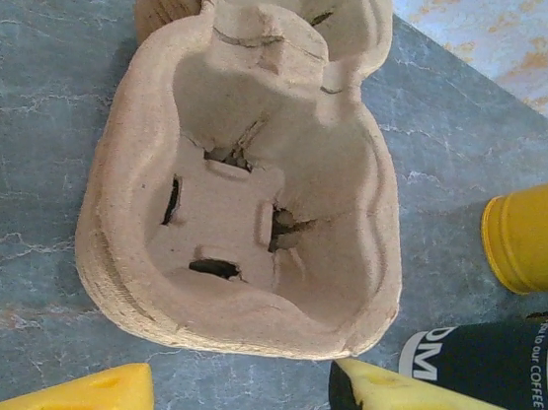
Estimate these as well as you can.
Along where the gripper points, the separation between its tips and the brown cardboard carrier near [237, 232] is 76 mm.
